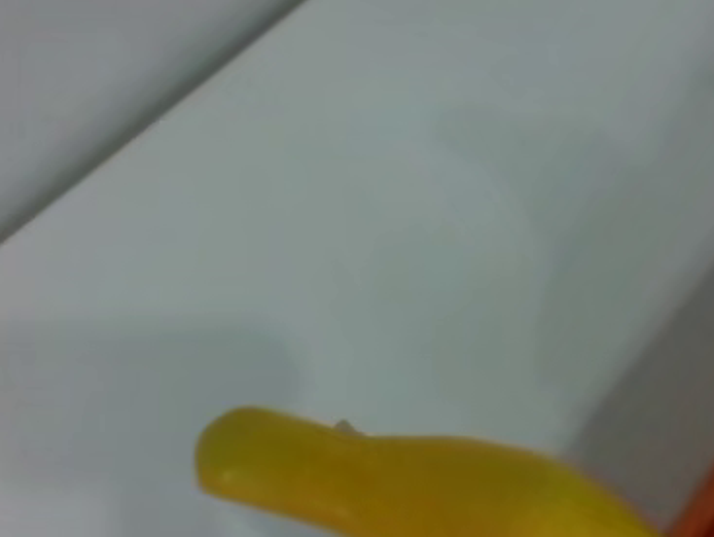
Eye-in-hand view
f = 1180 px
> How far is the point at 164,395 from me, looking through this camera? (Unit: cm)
Roughly 38.8cm
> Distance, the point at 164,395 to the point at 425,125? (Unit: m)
Roughly 0.132m
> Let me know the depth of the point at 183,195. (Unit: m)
Roughly 0.414m
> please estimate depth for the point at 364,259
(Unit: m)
Roughly 0.405m
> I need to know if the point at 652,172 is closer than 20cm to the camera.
No
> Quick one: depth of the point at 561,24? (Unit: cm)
Roughly 44.3cm
